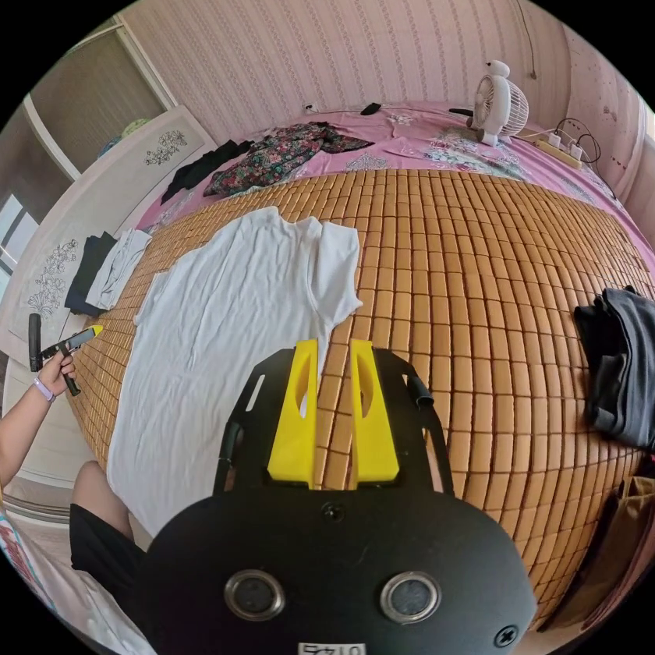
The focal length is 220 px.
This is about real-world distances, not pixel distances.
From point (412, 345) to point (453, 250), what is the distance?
0.520ft

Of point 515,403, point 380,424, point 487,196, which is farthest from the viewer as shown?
point 487,196

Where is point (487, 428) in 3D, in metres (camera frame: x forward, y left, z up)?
(0.161, -0.154, -0.095)

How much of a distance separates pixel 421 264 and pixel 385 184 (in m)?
0.234

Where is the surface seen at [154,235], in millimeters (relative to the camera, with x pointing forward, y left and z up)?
(703, 725, 395)

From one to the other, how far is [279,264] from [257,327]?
113 mm

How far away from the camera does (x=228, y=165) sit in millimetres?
820

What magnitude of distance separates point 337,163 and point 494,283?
48.8 cm

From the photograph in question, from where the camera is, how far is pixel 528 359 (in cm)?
17.6

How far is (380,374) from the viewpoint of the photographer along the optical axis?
88 mm

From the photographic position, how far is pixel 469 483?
143 mm

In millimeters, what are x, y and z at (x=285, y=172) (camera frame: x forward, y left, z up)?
(521, 118, 433)

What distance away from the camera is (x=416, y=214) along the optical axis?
0.316m

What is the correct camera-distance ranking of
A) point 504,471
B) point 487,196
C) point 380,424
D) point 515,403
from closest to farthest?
1. point 380,424
2. point 504,471
3. point 515,403
4. point 487,196

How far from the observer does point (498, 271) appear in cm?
23.2

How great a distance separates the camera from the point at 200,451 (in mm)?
231

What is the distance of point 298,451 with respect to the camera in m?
0.061

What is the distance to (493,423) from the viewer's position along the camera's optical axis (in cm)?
16.1

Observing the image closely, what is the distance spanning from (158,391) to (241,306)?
0.210m

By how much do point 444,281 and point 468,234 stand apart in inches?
4.16

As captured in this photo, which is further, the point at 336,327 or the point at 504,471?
the point at 336,327

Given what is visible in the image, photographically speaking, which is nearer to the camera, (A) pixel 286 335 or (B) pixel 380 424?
(B) pixel 380 424

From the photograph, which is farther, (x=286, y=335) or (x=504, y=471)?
(x=286, y=335)
